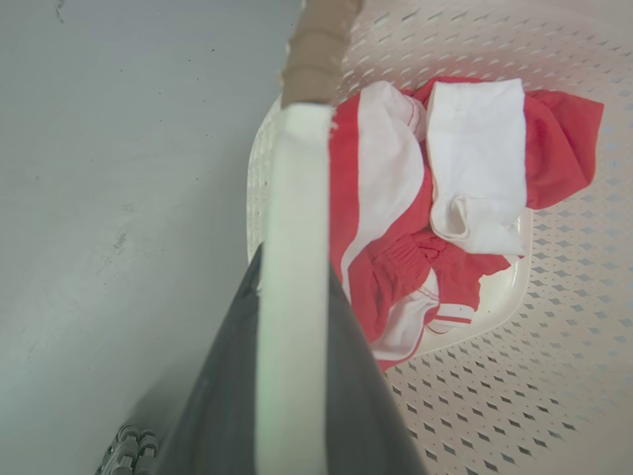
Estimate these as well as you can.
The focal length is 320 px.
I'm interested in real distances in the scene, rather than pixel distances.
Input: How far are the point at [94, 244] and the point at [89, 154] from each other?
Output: approximately 104 mm
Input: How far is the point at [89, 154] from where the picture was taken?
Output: approximately 350 mm
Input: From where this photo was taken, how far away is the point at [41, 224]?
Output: approximately 350 mm
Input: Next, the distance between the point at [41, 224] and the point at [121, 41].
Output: approximately 230 mm
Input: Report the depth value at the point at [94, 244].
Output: approximately 362 mm
